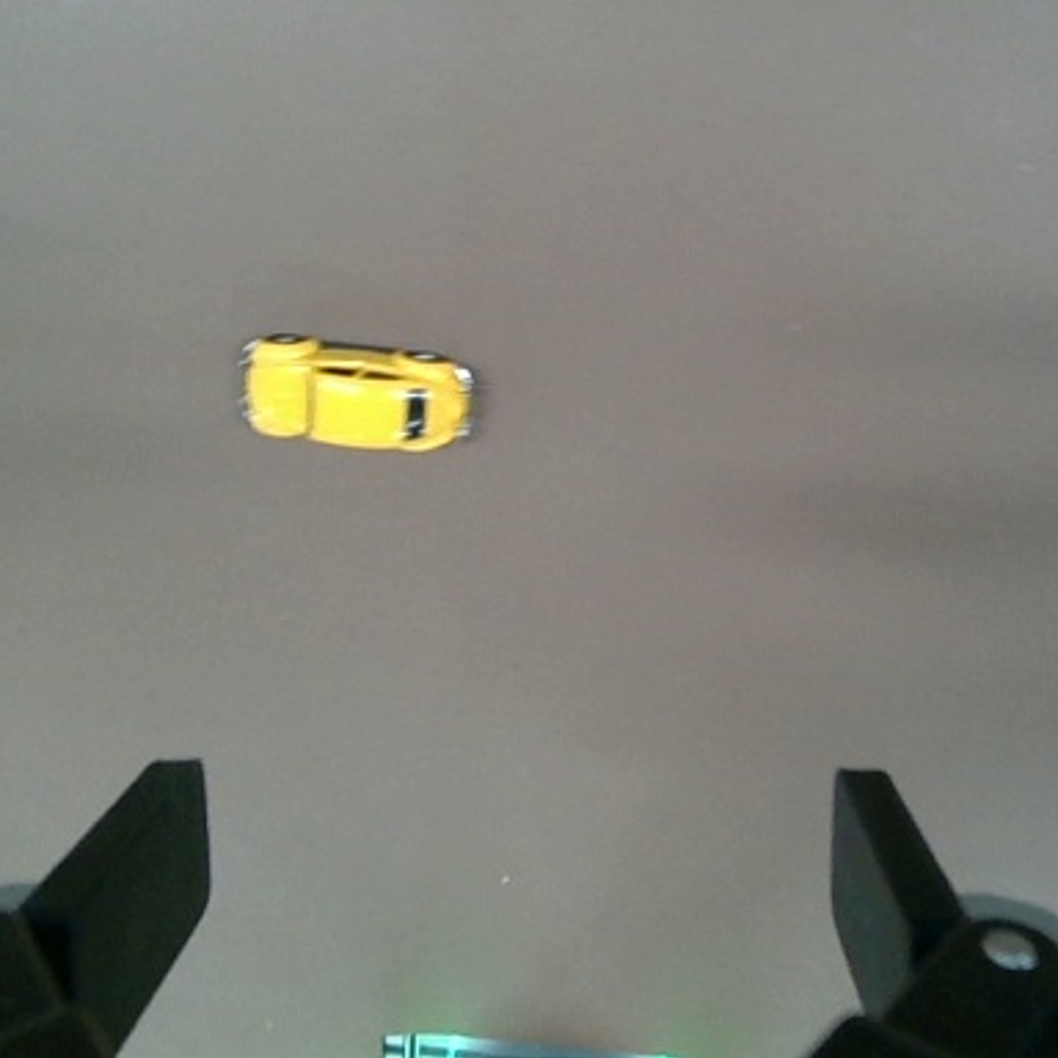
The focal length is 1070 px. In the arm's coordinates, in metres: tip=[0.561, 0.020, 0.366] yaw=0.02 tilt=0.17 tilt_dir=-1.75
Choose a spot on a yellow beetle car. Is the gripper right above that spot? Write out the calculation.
Yellow beetle car: pixel (362, 398)
Spot straight below the gripper: (594, 312)
Offset right in the image ≈ -0.109 m
Offset up in the image ≈ -0.034 m
Image right, in the arm's axes = (cos(yaw), sin(yaw)) = (cos(0.02), sin(0.02)) = (1.000, 0.020)
Image up, in the arm's axes = (-sin(yaw), cos(yaw)) = (-0.020, 1.000)
Move = offset right × image right + offset up × image up = -0.109 × (1.000, 0.020) + (-0.034) × (-0.020, 1.000) = (-0.108, -0.036) m
Goal = tip + move = (0.561, 0.020) + (-0.108, -0.036) = (0.453, -0.016) m
Length of the move = √((-0.108)² + (-0.036)²) = 0.114 m
Lined up (within 0.02 m)? 0.114 ≥ 0.02, so no
